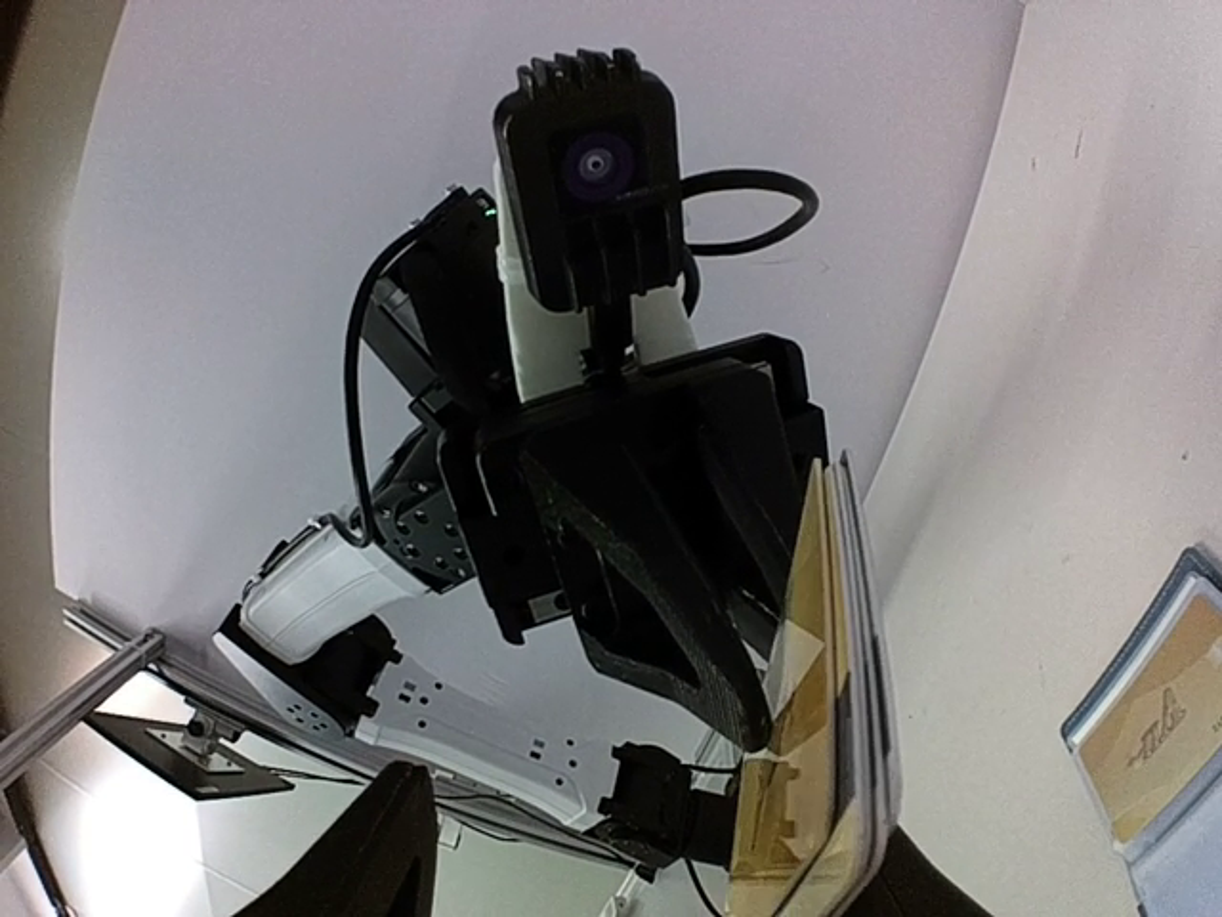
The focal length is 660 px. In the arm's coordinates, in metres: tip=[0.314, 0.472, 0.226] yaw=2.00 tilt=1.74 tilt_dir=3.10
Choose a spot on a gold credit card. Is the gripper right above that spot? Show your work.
Gold credit card: at (1135, 749)
Where the gripper would land: right of the image
Gap right in the image ~ 0.017 m (as if seen from straight overhead; perspective puts the point's pixel left of the landing spot)
Gap up in the image ~ 0.086 m
Image right, in the arm's axes = (cos(yaw), sin(yaw)) = (cos(2.00), sin(2.00)) = (-0.416, 0.909)
Image up, in the arm's axes = (-sin(yaw), cos(yaw)) = (-0.909, -0.416)
Move = gap right * image right + gap up * image up = 0.017 * (-0.416, 0.909) + 0.086 * (-0.909, -0.416) = (-0.085, -0.020) m
Target = tip + move = (0.314, 0.472) + (-0.085, -0.020) = (0.229, 0.452) m
Distance to move = sqrt((-0.085)**2 + (-0.020)**2) = 0.087 m
Lined up (within 0.02 m)? 0.087 >= 0.02, so no
